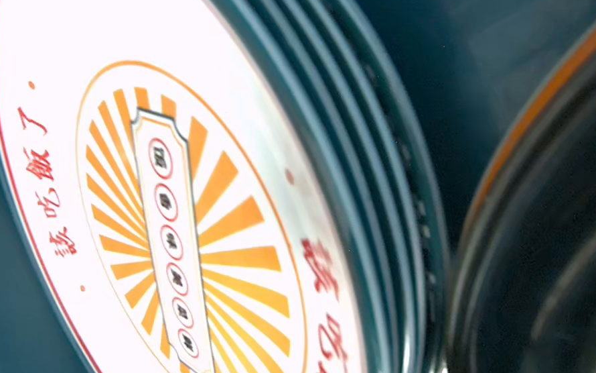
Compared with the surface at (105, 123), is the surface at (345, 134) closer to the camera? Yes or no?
yes

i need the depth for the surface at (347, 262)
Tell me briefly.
It's about 8.4 cm away.

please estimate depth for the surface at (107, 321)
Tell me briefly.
The surface at (107, 321) sits about 18.2 cm away.

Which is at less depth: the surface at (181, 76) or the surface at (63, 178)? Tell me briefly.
The surface at (181, 76).

